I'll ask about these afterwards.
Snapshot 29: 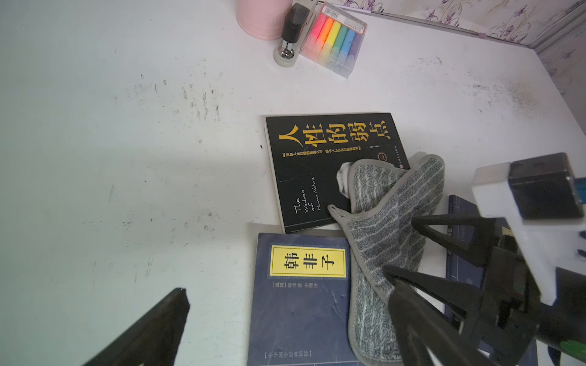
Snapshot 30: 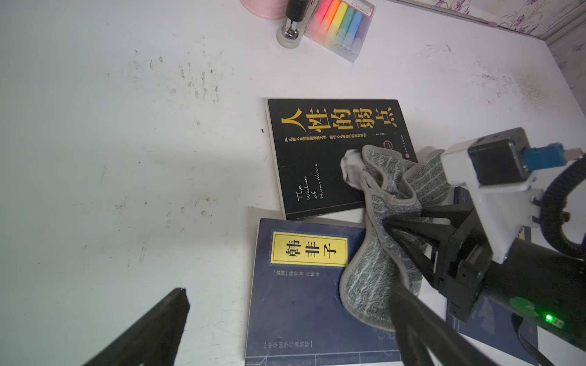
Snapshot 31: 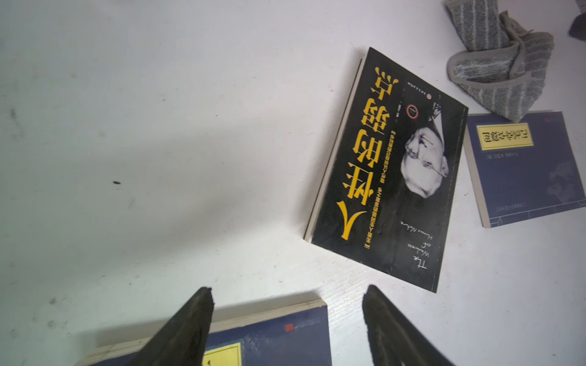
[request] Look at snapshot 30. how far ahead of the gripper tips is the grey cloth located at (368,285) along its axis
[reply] ~9.7 cm
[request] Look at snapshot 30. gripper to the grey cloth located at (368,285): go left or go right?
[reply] Right
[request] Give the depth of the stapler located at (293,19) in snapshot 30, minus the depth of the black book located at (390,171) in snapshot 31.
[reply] 8.0 cm
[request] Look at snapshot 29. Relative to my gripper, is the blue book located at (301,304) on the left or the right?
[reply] Right
